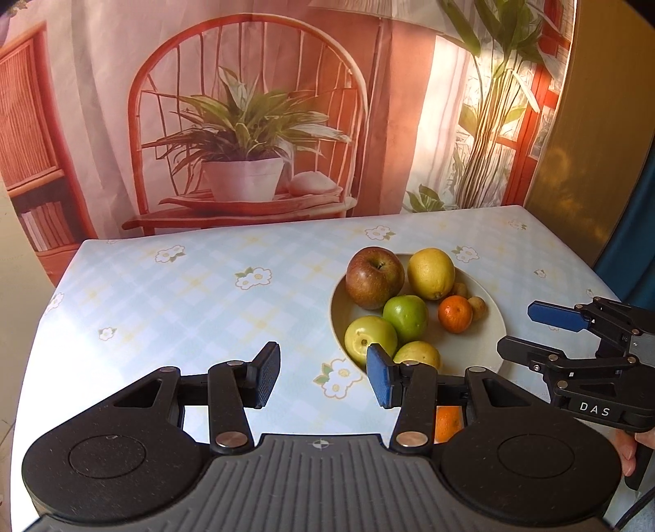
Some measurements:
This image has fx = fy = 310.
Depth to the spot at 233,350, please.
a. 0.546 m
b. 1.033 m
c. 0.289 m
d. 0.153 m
c.
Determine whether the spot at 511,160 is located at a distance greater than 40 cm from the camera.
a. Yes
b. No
a.
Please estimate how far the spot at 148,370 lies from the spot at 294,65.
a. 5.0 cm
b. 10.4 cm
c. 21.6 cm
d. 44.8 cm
d.
